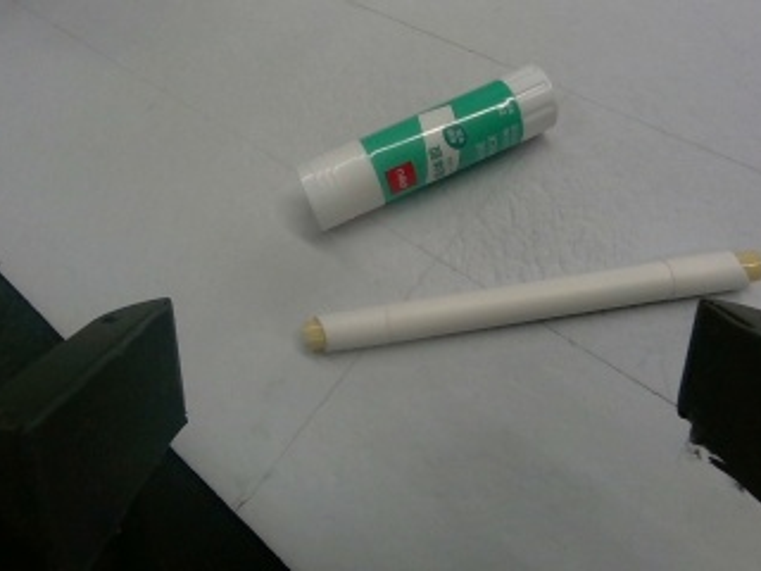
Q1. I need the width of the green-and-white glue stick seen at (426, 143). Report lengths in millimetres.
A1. From the image, the width of the green-and-white glue stick seen at (426, 143) is estimated at 24 millimetres.

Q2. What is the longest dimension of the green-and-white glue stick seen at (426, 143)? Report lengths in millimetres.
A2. Along its longest axis, the green-and-white glue stick seen at (426, 143) measures 97 millimetres.

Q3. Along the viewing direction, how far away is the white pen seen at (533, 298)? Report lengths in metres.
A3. In camera coordinates, the white pen seen at (533, 298) has a depth of 0.169 metres.

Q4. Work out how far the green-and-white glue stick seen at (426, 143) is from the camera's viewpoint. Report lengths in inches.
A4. The green-and-white glue stick seen at (426, 143) has a depth from the camera of 7.2 inches.

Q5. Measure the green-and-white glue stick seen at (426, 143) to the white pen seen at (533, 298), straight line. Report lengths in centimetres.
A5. A straight line from the green-and-white glue stick seen at (426, 143) to the white pen seen at (533, 298) would be 6.6 centimetres long.

